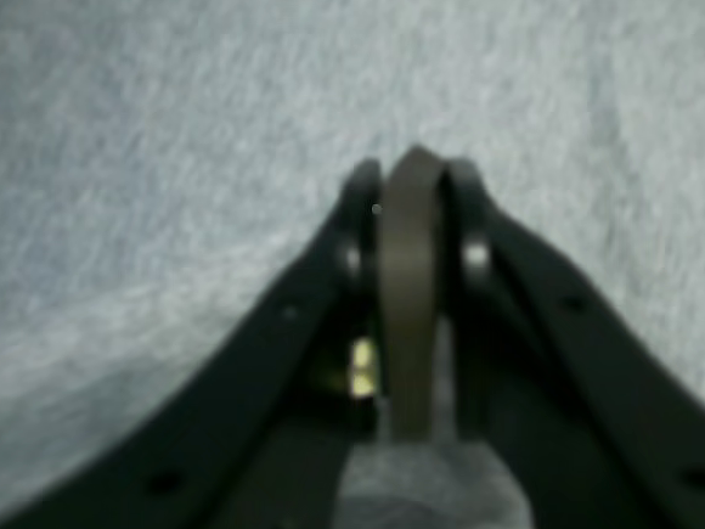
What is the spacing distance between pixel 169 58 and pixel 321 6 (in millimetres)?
53

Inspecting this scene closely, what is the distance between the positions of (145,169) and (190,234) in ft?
0.085

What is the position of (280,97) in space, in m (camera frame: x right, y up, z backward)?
(-0.022, 0.054, -0.216)

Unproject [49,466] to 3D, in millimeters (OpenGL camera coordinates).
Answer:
(-78, -53, -188)

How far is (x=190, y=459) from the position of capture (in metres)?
0.064

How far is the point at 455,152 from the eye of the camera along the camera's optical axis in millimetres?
208

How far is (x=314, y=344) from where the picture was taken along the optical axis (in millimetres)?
81

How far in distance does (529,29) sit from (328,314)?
0.557 ft

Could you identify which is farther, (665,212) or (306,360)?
(665,212)

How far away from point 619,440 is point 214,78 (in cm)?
19.0

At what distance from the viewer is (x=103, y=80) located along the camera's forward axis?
222 mm

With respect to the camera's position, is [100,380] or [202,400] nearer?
[202,400]

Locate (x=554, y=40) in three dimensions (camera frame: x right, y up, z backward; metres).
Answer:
(0.069, 0.076, -0.217)

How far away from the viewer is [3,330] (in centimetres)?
20.1

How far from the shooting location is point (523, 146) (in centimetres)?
20.7

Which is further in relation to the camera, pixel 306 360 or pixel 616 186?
pixel 616 186

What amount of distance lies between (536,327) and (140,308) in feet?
0.476

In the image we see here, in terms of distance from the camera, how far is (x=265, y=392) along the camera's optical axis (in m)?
0.072

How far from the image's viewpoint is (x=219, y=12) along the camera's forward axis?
0.226m

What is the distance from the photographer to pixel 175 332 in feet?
0.646

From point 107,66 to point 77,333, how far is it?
0.284 feet
